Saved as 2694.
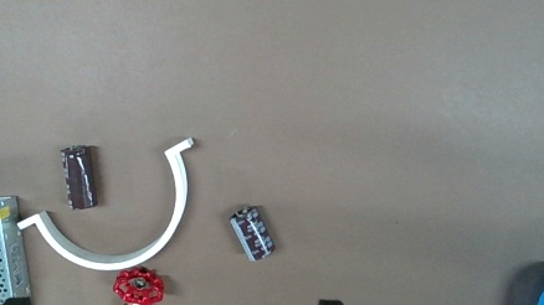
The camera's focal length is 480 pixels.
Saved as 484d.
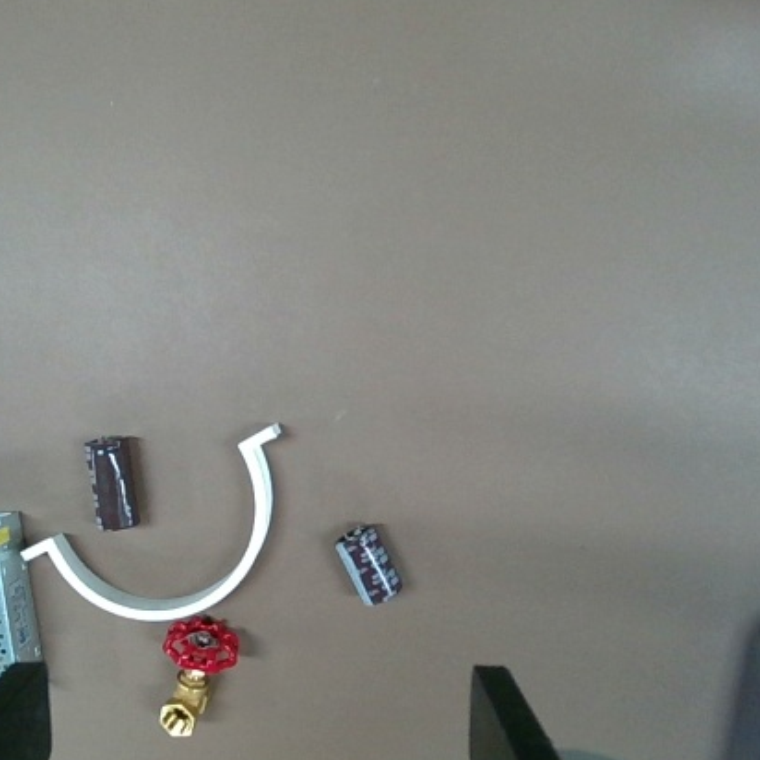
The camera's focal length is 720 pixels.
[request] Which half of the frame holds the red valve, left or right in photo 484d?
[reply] left
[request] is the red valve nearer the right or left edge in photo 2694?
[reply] left
